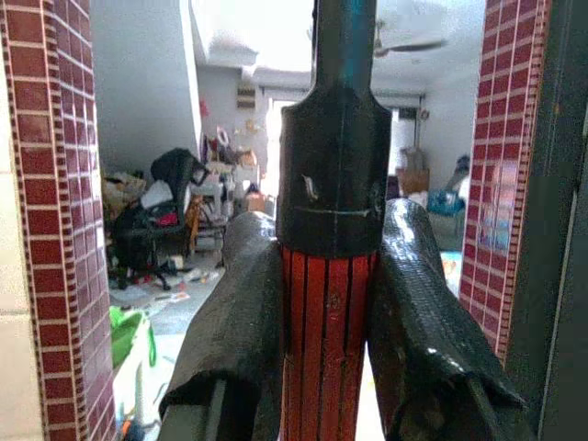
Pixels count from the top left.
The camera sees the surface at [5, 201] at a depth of 590 mm.
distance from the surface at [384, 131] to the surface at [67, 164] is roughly 665 mm
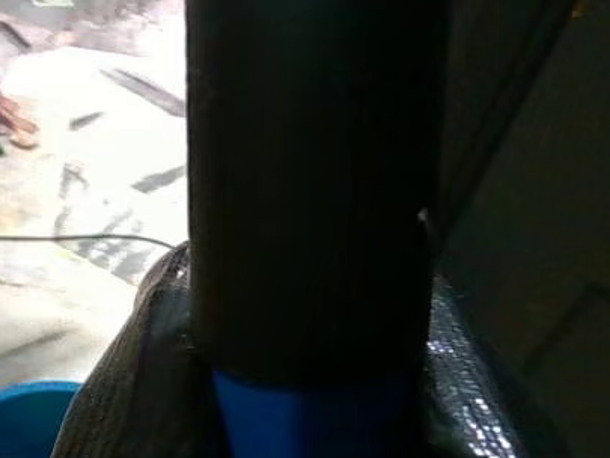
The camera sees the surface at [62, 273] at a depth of 1038 mm.
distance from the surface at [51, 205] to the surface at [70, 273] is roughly 188 mm
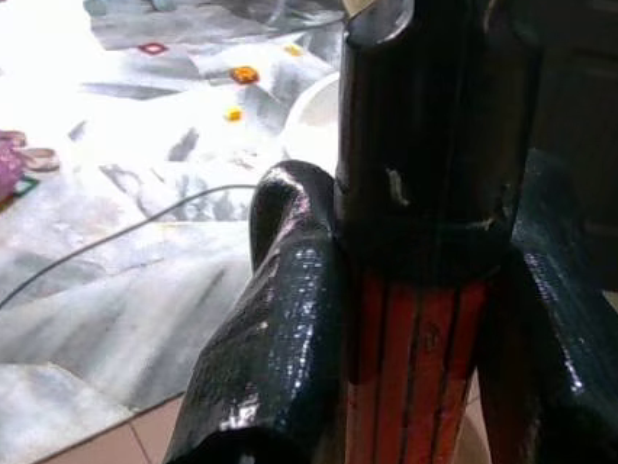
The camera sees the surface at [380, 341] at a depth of 81 mm.
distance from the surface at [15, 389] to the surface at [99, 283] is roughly 237 mm
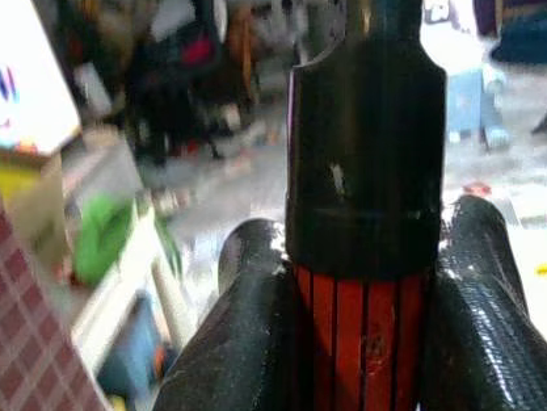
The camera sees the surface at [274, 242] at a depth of 87 mm.
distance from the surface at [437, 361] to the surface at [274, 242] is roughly 32 mm
